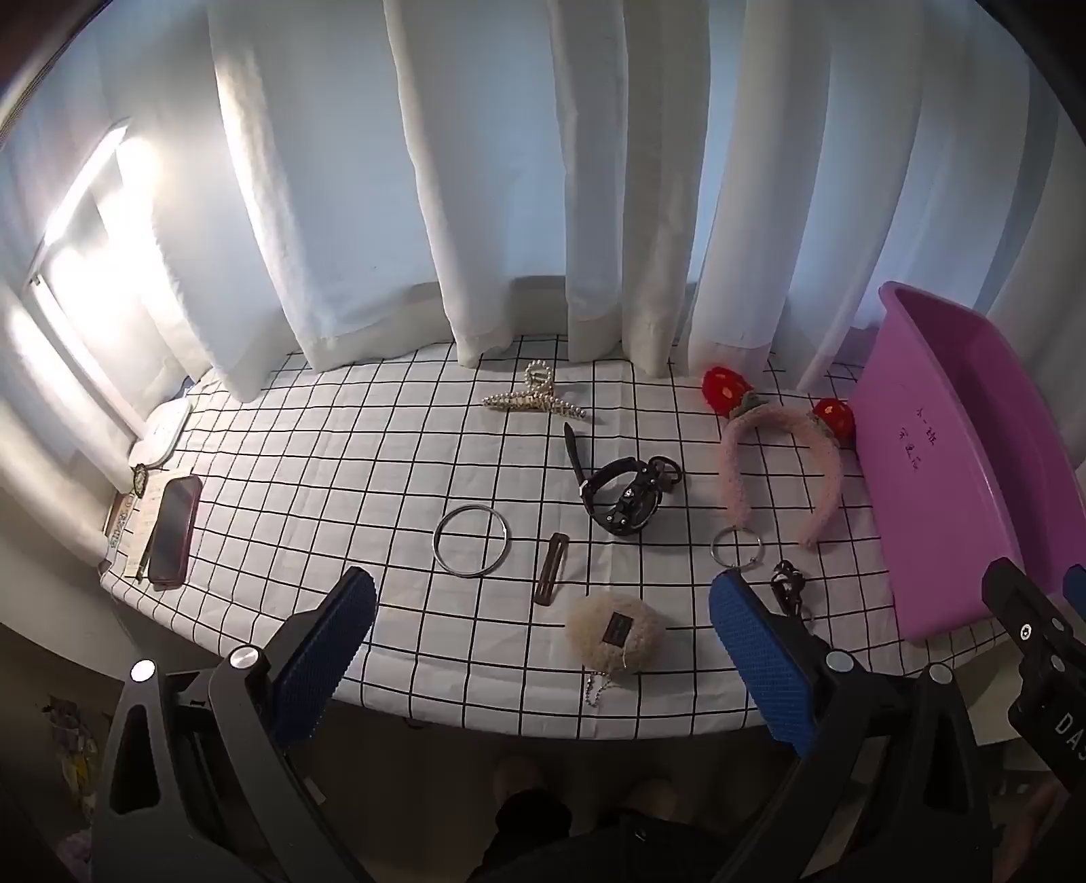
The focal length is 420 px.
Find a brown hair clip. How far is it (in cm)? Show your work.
Location: (550, 578)
Edge pixels: (539, 605), (560, 532)
Span in the image = sqrt((560 - 539)^2 + (605 - 532)^2) = 76 px
Actual span ≈ 6.8 cm
Depth = focal length * actual span / span in the image = 420 * 6.8 / 76 = 37.6 cm
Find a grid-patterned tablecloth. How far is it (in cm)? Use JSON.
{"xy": [340, 462], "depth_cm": 43.6}
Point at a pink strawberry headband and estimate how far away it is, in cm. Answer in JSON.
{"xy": [781, 469], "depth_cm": 39.2}
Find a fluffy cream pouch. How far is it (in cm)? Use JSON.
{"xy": [616, 632], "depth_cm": 28.0}
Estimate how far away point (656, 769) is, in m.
0.80
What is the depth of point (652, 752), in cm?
83.0
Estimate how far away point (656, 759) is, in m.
0.82
